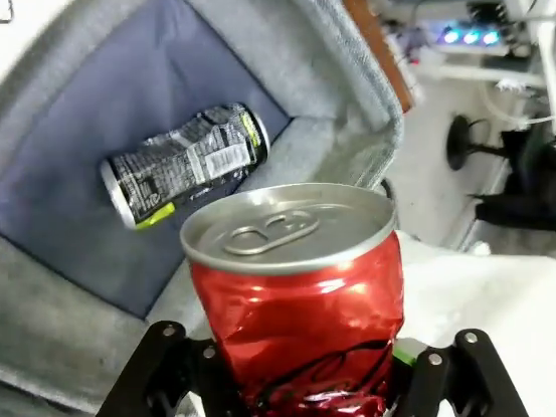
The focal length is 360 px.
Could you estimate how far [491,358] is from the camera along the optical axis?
9.5 centimetres

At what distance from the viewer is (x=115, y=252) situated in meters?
0.268

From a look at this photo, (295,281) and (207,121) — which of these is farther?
(207,121)

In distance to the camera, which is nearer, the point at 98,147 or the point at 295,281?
the point at 295,281

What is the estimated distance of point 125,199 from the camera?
240mm

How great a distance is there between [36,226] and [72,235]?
0.030m

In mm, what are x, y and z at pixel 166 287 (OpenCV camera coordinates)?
(-98, 68, 303)

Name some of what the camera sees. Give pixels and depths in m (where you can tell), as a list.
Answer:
- red can (299, 294): 0.089 m
- dark can (184, 163)

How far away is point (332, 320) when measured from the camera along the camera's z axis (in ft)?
0.299

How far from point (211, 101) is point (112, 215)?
0.125m

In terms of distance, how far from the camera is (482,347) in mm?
101

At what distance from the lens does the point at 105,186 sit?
259 millimetres

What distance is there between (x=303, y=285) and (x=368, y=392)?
39mm

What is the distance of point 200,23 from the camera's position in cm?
27.8

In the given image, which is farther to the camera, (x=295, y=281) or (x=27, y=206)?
(x=27, y=206)

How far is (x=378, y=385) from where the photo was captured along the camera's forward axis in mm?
95

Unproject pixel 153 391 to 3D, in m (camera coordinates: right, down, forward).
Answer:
(-0.038, 0.053, 0.093)

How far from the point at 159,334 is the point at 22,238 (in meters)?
0.182
